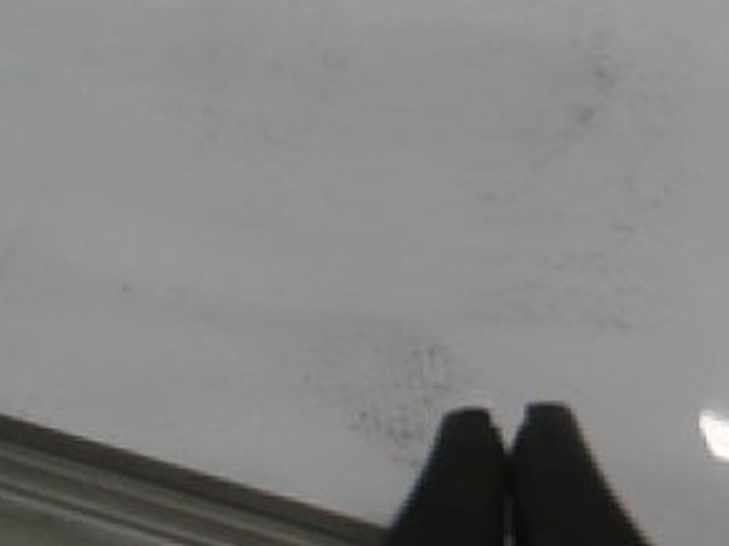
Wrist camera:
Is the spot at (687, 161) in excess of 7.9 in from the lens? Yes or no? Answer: No.
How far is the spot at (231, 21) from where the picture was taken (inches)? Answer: 6.4 in.
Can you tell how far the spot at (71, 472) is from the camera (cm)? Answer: 15.9 cm.
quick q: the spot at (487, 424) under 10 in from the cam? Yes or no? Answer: Yes.
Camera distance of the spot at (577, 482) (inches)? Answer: 3.9 in.
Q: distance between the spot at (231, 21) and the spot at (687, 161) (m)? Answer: 0.063 m.
